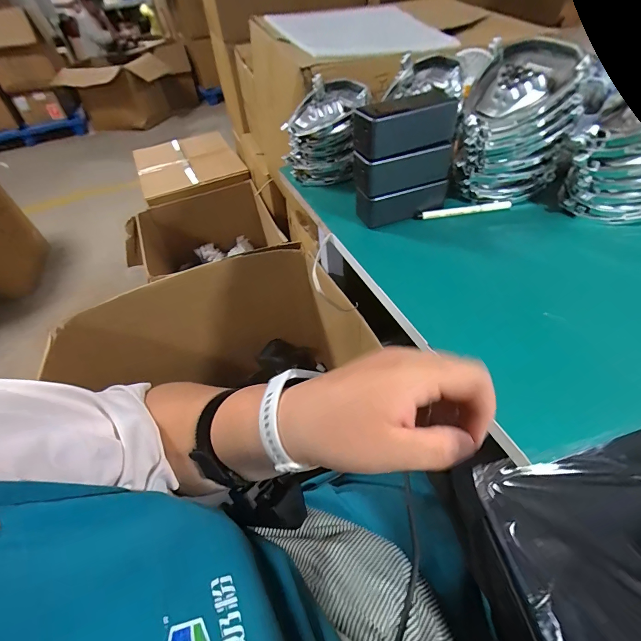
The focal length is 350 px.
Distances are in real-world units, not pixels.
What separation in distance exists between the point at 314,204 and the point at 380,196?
0.189 meters

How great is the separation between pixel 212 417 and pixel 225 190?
1.432 meters

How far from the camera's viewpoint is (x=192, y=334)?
3.085 feet

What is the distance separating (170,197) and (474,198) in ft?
4.292

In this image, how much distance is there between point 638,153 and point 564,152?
8.7 centimetres

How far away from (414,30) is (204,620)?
3.907 feet

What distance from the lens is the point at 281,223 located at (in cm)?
133.1

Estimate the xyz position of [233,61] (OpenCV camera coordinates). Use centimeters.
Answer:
(-35.2, -105.5, 141.2)

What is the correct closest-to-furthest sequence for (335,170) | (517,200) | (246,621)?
1. (246,621)
2. (517,200)
3. (335,170)

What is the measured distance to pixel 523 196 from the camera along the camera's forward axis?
53.4 cm

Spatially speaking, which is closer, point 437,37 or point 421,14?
point 437,37

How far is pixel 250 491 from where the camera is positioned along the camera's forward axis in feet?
0.908

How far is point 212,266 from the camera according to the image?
873 mm

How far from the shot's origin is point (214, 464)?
0.858 feet

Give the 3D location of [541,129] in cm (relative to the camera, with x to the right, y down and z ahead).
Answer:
(29.9, -25.9, 47.0)

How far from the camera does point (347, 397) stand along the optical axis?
7.77 inches

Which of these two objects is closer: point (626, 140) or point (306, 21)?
point (626, 140)

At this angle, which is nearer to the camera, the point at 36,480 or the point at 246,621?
the point at 36,480

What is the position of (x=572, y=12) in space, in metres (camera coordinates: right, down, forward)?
(0.979, -1.194, 1.346)

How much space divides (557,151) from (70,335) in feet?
3.284

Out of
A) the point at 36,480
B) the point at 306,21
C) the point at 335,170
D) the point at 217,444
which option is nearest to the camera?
the point at 36,480

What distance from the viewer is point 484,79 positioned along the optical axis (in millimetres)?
502

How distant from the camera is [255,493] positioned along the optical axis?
10.98 inches
